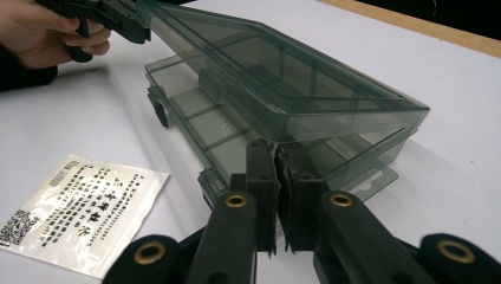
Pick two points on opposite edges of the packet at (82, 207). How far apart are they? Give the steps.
True size ≈ 7.8 cm
Endpoints: (64, 267), (96, 164)
Size in the image = √((96 - 64)² + (267 - 164)²) = 108 px
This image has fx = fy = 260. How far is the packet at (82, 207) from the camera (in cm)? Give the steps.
Distance = focal length × true size / size in the image = 260 × 7.8 / 108 = 18.8 cm
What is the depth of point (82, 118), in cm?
26.0
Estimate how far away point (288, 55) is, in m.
0.25
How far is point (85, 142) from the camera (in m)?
0.23
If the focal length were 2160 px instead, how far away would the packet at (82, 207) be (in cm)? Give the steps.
Distance = focal length × true size / size in the image = 2160 × 7.8 / 108 = 156.0 cm
